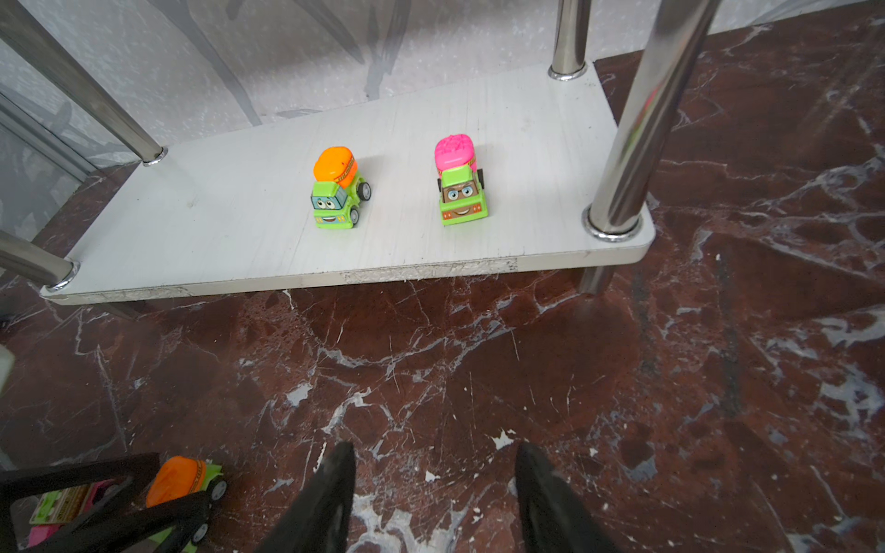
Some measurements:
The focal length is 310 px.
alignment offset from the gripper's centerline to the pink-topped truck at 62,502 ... left 24.8 cm and down 13.4 cm
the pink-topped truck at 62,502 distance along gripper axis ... 6.5 cm
